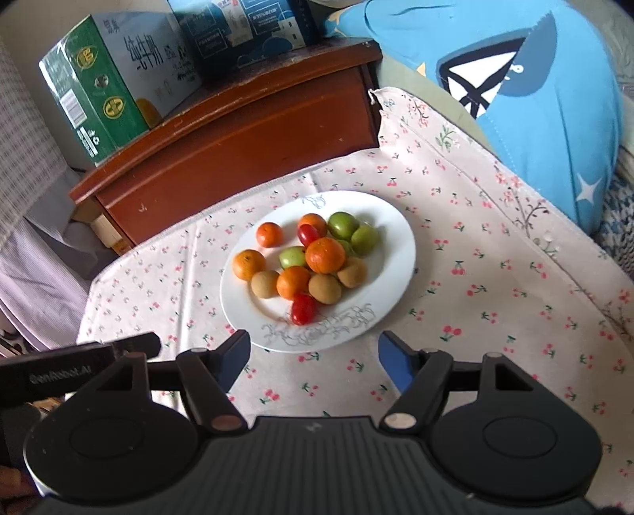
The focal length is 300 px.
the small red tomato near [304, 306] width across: 2.1 cm
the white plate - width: 20.0 cm
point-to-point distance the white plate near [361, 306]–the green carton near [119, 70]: 39.0 cm
